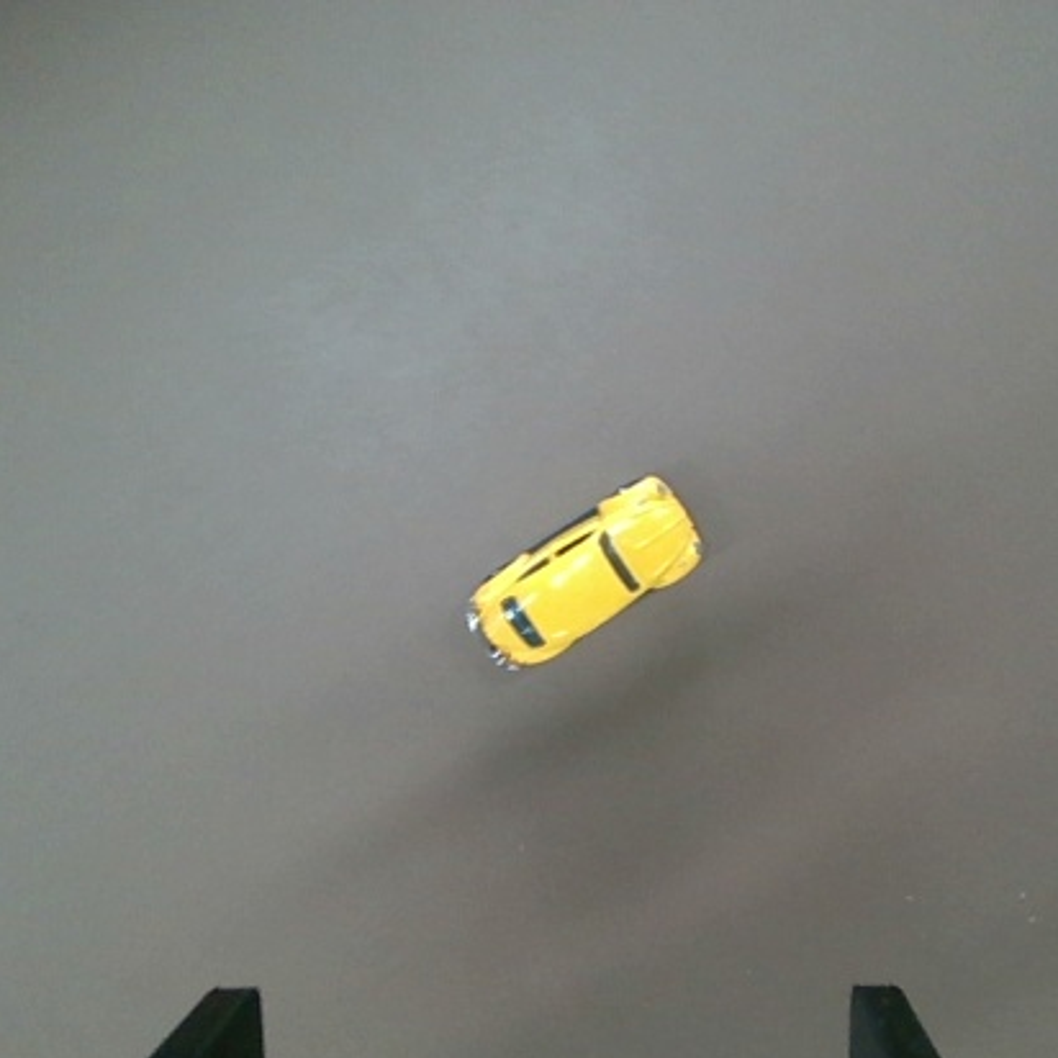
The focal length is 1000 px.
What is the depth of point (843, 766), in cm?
49.4
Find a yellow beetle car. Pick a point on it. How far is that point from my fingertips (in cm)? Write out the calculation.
Where the fingertips would meet: at (559, 1003), depth ≈ 16.4 cm
Yellow beetle car: at (633, 545), depth ≈ 43.7 cm
Forward = object depth - fingertip depth = 43.7 - 16.4 = 27.3 cm
Right of the fingertips ≈ 1.5 cm
Down from the fingertips ≈ -9.8 cm
Straight-line distance = √(forward² + right² + down²) = √(27.3² + 1.5² + (-9.8)²) = 29.0 cm
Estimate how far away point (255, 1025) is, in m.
0.150
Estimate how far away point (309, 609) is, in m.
0.457
